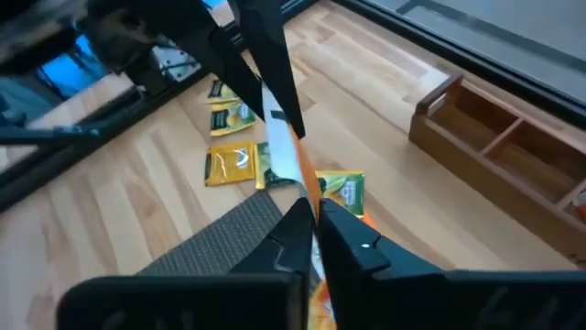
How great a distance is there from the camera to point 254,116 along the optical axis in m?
0.455

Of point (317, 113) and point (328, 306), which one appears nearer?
point (328, 306)

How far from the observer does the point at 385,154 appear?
379 millimetres

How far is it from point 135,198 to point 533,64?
5.757 feet

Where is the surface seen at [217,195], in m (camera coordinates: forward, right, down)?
(0.404, -0.100, 0.045)

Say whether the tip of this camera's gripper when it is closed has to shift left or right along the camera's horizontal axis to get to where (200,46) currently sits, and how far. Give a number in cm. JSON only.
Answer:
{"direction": "left", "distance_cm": 4.3}

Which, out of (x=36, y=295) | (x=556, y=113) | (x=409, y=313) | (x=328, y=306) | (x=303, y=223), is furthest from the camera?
(x=36, y=295)

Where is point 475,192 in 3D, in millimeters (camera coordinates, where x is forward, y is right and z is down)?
(329, 206, 34)

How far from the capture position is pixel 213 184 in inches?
16.30

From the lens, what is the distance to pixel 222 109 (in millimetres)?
483

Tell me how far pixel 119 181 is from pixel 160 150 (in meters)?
0.077

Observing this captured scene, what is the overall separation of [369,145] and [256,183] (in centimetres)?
15.7

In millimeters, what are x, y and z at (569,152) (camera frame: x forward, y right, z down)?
(293, 277, -10)

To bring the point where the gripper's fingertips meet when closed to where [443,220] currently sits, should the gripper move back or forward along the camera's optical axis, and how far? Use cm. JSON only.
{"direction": "forward", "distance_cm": 21.3}

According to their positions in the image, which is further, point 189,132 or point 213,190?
point 189,132

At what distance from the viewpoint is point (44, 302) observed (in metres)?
0.381

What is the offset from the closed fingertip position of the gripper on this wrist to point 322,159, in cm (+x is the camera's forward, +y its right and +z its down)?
(28.7, 3.2, -2.3)

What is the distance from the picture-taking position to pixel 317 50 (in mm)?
509

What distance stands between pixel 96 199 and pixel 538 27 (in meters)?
2.017

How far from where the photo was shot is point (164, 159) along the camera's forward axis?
460mm

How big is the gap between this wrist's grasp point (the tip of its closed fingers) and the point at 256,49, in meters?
0.065

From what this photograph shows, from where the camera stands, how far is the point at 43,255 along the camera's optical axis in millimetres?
419

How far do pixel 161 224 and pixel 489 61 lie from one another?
492mm

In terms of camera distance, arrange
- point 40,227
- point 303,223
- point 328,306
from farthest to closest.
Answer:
point 40,227 → point 328,306 → point 303,223

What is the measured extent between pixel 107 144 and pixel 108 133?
0.021 metres

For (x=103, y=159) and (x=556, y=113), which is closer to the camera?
(x=556, y=113)

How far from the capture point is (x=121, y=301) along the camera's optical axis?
33 millimetres
